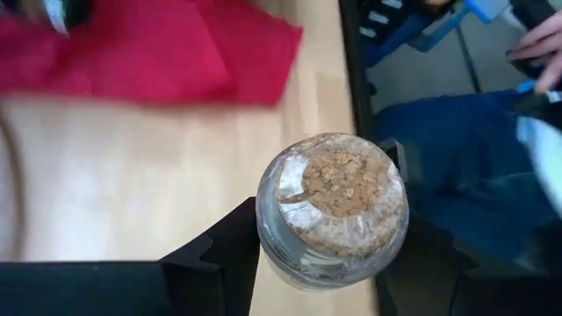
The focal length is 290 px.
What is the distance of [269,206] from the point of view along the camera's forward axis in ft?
0.24

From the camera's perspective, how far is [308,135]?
0.30 m

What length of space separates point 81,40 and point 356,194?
0.898 feet

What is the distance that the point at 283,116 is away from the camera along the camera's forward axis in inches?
11.82

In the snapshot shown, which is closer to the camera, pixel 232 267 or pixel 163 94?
pixel 232 267

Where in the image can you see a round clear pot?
(334, 206)

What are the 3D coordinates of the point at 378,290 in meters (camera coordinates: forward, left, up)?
(0.269, -0.091, -0.123)

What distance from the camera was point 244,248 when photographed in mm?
72

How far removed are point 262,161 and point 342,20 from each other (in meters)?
0.26

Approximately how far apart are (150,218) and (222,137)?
0.309 feet

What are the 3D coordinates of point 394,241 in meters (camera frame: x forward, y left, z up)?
(0.066, -0.026, -0.019)

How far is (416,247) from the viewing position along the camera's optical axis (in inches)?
2.81

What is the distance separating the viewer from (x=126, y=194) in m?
0.22

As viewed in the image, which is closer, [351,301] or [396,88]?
[351,301]

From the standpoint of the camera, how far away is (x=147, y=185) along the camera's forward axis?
23.2 cm

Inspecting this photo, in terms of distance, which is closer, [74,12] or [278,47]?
[74,12]

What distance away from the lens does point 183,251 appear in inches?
2.51

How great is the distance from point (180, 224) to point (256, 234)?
0.547 feet
